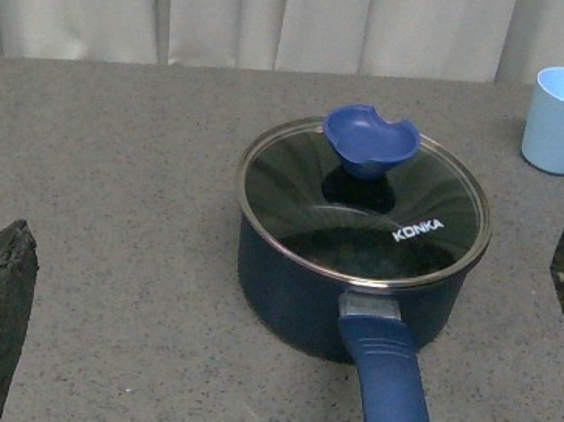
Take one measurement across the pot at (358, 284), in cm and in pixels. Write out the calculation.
Actual size: about 13.4 cm
Opposite edges: (247, 300), (454, 300)
Size in the image = 454 - 247 = 207 px
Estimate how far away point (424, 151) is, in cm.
46.4
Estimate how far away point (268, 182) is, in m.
0.43
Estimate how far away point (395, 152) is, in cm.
38.8
